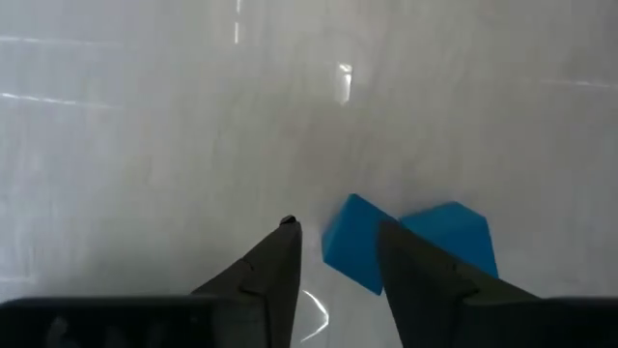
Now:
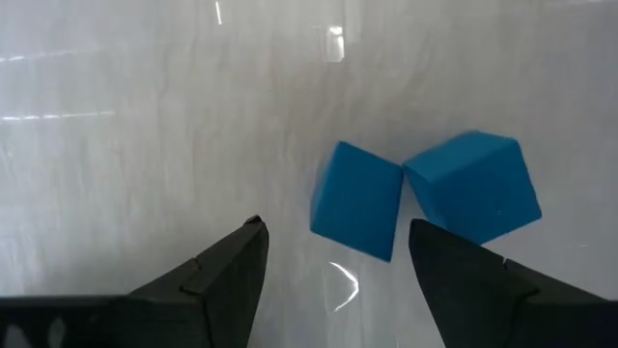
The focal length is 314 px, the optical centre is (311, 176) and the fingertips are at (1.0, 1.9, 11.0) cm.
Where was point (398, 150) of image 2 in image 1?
[395, 207]
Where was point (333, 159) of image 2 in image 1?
[346, 205]
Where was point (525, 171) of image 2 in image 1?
[491, 248]
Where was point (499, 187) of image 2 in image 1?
[468, 253]
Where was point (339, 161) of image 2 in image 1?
[350, 209]
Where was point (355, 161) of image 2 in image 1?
[363, 211]
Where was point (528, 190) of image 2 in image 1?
[492, 266]
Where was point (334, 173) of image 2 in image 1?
[346, 217]
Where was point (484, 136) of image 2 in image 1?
[462, 209]
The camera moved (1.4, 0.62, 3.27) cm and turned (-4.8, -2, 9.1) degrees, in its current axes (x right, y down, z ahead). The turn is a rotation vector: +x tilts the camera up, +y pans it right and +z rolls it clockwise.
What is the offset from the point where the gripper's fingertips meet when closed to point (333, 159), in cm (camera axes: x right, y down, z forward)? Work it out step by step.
Same point in image 1: (346, 205)
Lens distortion: small
With the camera's turn undone = (346, 205) rotated by (4.8, 2, -9.1) degrees = (359, 172)
Disparity in x = 359 − 333 = 26 px
Pixels from centre = 359 − 311 = 48 px
Depth = (focal length × move right − pixels from centre × move ahead) ÷ disparity = (314 × 1.4 − 48 × 3.27) ÷ 26 = (439.6 − 156.96) ÷ 26 = 282.64 ÷ 26 = 10.9 cm
Right of the camera = (x − centre x) × depth ÷ focal length = (333 − 311) × 10.9 ÷ 314 = 0.8 cm
Down from the camera = (y − centre y) × depth ÷ focal length = (159 − 176) × 10.9 ÷ 314 = -0.6 cm
Offset = (right, down, depth) − fingertips = (0.8, -0.6, 10.9) − (1.0, 1.9, 11.0) = (-0.2, -2.5, -0.1) cm
Would the fingertips close on that exact spot? no
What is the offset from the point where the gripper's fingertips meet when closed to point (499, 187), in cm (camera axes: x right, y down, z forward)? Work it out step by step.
Same point in image 1: (468, 253)
Lens distortion: small
With the camera's turn undone = (468, 253) rotated by (4.8, 2, -9.1) degrees = (488, 200)
Disparity in y = 200 − 187 = 13 px
Pixels from centre = 200 − 176 = 24 px
Depth = (focal length × move down − pixels from centre × move ahead) ÷ disparity = (314 × 0.62 − 24 × 3.27) ÷ 13 = (194.68 − 78.48) ÷ 13 = 116.2 ÷ 13 = 8.9 cm
Right of the camera = (x − centre x) × depth ÷ focal length = (499 − 311) × 8.9 ÷ 314 = 5.3 cm
Down from the camera = (y − centre y) × depth ÷ focal length = (187 − 176) × 8.9 ÷ 314 = 0.3 cm
Offset = (right, down, depth) − fingertips = (5.3, 0.3, 8.9) − (1.0, 1.9, 11.0) = (4.3, -1.6, -2.1) cm
Would the fingertips close on that exact spot? no
